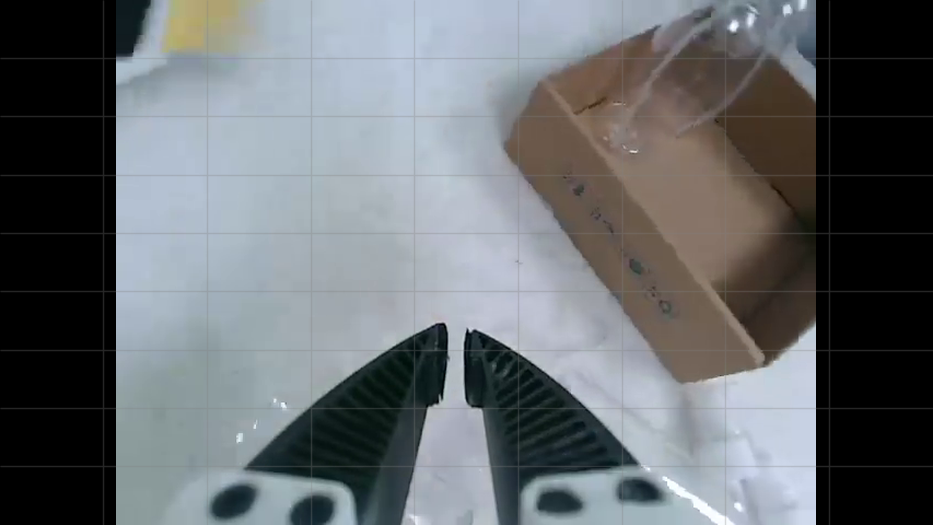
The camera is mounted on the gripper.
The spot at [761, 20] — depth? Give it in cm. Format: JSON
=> {"answer_cm": 21.7}
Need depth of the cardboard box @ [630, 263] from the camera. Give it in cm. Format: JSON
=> {"answer_cm": 23.7}
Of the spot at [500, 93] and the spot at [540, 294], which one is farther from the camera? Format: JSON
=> {"answer": "spot at [500, 93]"}
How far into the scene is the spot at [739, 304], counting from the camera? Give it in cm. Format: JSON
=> {"answer_cm": 28.0}
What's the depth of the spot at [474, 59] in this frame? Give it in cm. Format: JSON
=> {"answer_cm": 29.5}
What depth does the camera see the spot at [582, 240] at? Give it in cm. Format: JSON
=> {"answer_cm": 25.7}
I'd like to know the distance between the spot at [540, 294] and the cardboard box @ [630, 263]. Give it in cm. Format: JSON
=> {"answer_cm": 4.6}
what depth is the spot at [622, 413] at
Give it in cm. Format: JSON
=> {"answer_cm": 23.8}
